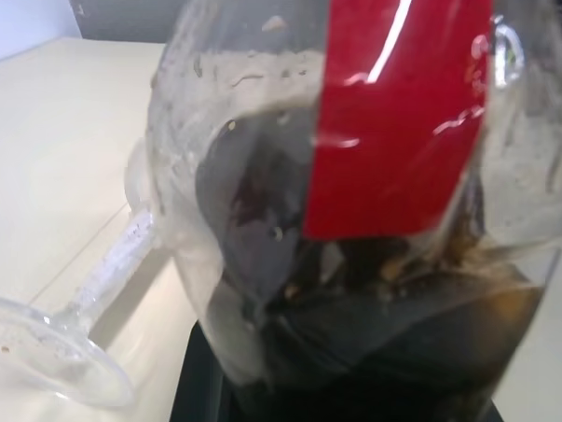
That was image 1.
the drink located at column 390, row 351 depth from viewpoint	8 cm
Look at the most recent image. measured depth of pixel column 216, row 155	15 cm
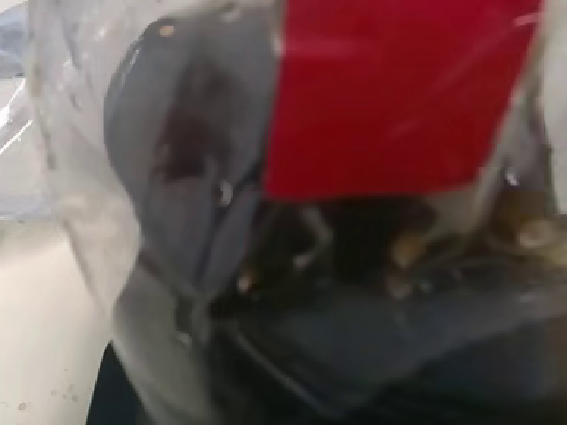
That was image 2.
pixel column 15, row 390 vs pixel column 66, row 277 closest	pixel column 15, row 390
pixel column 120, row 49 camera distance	21 cm
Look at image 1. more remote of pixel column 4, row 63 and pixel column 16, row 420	pixel column 4, row 63
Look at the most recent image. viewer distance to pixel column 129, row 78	21 cm
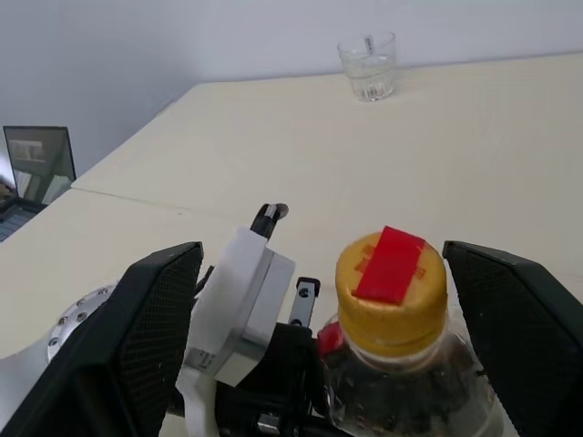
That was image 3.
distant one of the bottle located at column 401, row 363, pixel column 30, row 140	pixel column 30, row 140
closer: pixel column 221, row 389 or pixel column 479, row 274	pixel column 479, row 274
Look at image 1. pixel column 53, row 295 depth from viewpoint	20 cm
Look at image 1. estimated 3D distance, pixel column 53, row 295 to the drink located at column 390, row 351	19 cm
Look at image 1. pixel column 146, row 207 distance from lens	19 cm
